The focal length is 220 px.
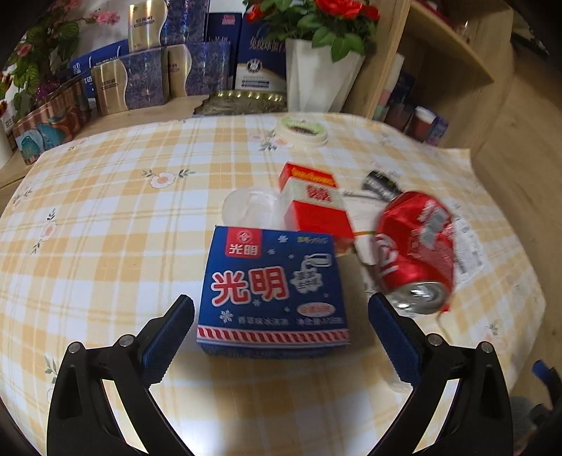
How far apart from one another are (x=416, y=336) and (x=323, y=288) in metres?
0.066

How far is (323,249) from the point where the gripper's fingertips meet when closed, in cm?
3.9

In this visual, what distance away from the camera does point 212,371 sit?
4.54 inches

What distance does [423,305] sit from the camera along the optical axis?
0.132 m

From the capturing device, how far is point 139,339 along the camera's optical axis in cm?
6.4

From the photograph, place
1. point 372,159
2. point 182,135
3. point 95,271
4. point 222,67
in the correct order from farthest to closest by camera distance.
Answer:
point 222,67
point 372,159
point 182,135
point 95,271

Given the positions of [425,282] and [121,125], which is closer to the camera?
[425,282]

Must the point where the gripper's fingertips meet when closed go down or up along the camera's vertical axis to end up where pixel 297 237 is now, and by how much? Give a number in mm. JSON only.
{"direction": "up", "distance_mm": 32}

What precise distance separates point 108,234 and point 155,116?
37.4 cm

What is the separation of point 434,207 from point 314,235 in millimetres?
118

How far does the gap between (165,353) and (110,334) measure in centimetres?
9.1

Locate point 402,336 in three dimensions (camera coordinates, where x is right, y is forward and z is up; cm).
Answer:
(4.9, 6.9, -4.1)

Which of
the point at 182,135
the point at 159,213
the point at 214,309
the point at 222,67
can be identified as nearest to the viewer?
the point at 214,309

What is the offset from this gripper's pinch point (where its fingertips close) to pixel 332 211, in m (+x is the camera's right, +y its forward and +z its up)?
(0.047, 0.055, 0.053)

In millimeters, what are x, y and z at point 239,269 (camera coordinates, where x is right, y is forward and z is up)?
(-24, 125, -22)

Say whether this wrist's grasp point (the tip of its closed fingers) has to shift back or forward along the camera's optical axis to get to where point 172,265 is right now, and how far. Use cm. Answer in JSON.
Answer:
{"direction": "forward", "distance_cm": 2.7}

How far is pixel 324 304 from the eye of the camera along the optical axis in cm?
11.8

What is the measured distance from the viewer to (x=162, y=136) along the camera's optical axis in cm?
27.5

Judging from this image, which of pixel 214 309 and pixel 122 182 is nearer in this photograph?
pixel 214 309

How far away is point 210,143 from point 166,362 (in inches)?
10.85

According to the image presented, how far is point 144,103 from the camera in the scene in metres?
0.412

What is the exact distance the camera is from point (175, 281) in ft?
0.492

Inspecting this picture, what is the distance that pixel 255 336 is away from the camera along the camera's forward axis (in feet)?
0.333

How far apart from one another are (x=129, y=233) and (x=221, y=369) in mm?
144

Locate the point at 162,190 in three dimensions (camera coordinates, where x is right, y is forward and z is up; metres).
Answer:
(-0.126, 0.205, 0.046)

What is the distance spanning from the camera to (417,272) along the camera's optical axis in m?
0.130

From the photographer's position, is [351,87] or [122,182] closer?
[122,182]
